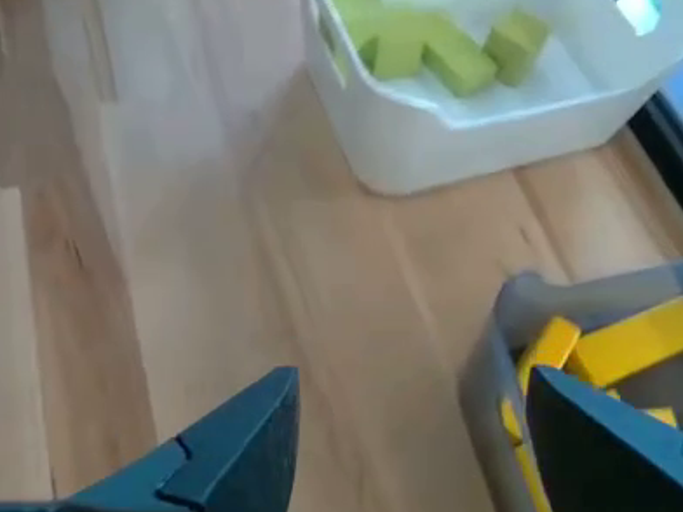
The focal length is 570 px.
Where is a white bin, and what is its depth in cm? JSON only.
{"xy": [427, 140], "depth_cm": 27.8}
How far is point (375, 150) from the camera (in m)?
0.29
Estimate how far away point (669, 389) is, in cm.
29.4
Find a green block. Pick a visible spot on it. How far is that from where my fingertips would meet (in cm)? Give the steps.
Where the fingertips would meet: at (420, 389), depth: about 10.9 cm
Green block: at (520, 32), depth: about 35.1 cm
Ahead = object depth - fingertip depth = 35.1 - 10.9 = 24.2 cm
Right of the fingertips: about 8.6 cm
Down from the fingertips: about -18.1 cm
Straight-line distance = sqrt(ahead^2 + right^2 + down^2) = sqrt(24.2^2 + 8.6^2 + (-18.1)^2) = 31.4 cm
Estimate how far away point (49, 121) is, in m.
0.31
